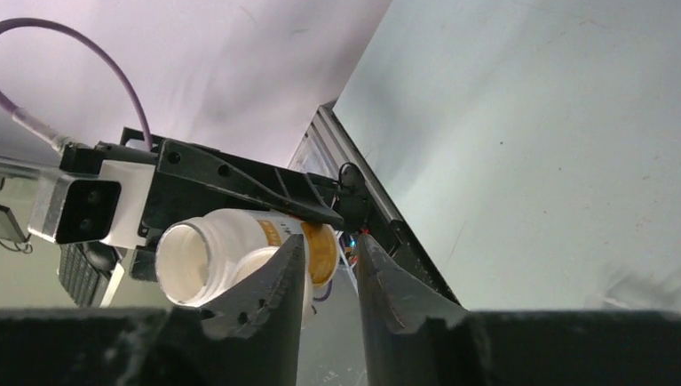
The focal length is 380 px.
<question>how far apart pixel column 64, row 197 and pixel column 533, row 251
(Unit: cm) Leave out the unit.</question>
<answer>40.0</answer>
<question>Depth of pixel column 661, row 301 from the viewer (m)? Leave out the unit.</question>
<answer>0.298</answer>
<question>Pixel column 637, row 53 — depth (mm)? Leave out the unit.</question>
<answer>346</answer>
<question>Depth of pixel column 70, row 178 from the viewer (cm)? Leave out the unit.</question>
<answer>21.8</answer>
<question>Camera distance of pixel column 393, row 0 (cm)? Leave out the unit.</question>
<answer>68.3</answer>
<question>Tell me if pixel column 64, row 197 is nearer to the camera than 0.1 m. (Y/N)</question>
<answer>N</answer>
